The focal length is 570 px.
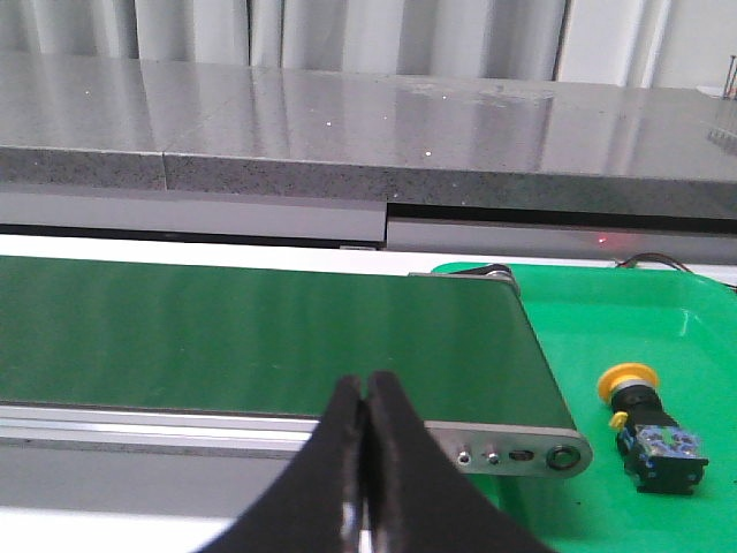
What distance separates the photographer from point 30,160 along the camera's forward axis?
22.03 inches

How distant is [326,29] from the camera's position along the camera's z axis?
3.661 feet

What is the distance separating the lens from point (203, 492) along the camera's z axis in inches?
12.26

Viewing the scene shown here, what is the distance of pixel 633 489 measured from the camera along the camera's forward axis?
1.083ft

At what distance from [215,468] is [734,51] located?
4.076 feet

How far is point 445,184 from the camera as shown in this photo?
57.0cm

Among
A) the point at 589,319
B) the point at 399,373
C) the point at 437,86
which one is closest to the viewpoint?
the point at 399,373

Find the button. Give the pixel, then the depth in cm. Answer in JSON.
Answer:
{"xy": [647, 427], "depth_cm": 33.3}

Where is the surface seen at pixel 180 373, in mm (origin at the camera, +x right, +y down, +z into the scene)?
(-96, 58, 298)

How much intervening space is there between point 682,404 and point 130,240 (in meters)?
0.535

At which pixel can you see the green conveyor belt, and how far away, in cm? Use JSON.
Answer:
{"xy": [265, 334], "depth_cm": 33.3}

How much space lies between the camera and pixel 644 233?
0.605 meters

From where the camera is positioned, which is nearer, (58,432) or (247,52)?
(58,432)

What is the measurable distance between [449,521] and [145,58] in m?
1.216

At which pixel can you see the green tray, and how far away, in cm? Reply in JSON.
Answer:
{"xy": [645, 323], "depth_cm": 49.8}

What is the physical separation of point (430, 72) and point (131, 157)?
0.755 m

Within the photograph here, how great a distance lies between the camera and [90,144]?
577mm

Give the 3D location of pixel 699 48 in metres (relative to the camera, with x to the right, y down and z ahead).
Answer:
(0.648, -0.414, 1.106)

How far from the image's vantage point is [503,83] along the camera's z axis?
1078 millimetres

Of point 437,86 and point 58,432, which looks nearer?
point 58,432
